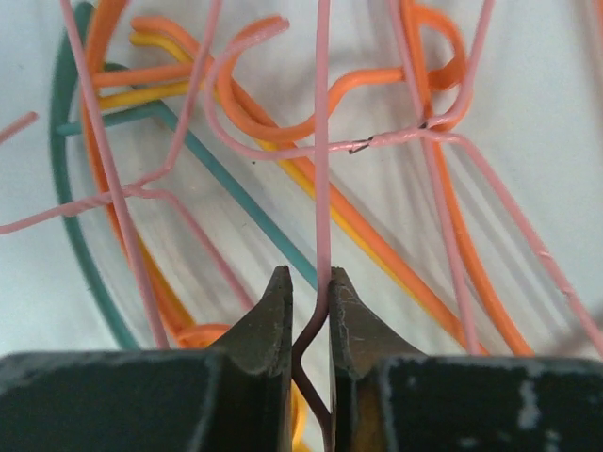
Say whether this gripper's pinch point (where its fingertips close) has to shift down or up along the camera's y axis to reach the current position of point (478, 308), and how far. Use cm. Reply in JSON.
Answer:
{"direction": "down", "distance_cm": 2.0}

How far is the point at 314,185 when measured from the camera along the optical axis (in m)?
0.19

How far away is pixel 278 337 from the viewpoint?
0.08 m

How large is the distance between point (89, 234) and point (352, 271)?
146 millimetres

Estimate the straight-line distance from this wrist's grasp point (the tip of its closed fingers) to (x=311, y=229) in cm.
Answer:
5.4

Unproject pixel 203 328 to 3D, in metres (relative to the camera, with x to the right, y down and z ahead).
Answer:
(-0.043, 0.046, 0.183)

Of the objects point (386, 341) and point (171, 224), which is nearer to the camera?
point (386, 341)

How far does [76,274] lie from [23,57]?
0.435ft

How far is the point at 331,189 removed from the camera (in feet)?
0.63

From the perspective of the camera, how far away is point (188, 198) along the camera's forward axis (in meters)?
0.21

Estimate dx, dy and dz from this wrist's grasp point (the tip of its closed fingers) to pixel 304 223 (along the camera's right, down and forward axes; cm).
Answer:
(-0.3, -1.9, 5.3)

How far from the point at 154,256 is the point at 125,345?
4.6 centimetres

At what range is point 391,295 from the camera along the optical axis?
7.58 inches

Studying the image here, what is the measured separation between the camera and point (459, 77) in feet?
0.60

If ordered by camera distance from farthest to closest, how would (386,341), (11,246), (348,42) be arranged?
(11,246), (348,42), (386,341)

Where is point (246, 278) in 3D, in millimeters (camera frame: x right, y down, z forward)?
(-28, 27, 207)

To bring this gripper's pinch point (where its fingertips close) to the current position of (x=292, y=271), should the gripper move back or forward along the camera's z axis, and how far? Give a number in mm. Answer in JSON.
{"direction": "forward", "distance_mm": 52}

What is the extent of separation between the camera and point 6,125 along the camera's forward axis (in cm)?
24.3

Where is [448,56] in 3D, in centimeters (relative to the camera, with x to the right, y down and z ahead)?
(7.1, -8.1, 19.0)

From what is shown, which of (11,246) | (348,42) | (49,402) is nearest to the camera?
(49,402)

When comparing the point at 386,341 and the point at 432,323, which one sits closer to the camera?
the point at 386,341

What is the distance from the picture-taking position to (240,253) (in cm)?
20.8

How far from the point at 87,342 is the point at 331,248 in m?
0.14

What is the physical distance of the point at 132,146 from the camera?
222 millimetres

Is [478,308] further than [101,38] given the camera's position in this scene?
No

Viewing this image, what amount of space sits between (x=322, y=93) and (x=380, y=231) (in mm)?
70

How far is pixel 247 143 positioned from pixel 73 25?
0.396 feet
